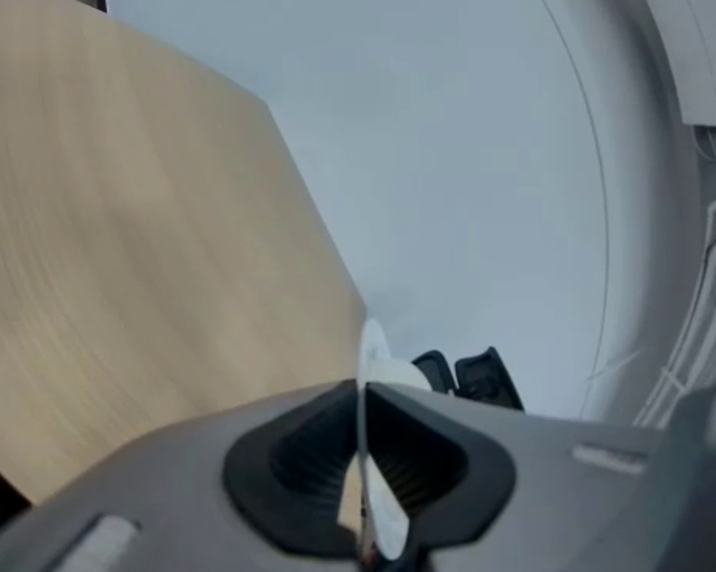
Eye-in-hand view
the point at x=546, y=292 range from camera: 42.7in
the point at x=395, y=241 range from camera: 37.9in
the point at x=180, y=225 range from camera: 10.0in
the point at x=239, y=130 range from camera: 18.8in
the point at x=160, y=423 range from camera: 6.2in
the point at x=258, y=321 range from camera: 13.9in
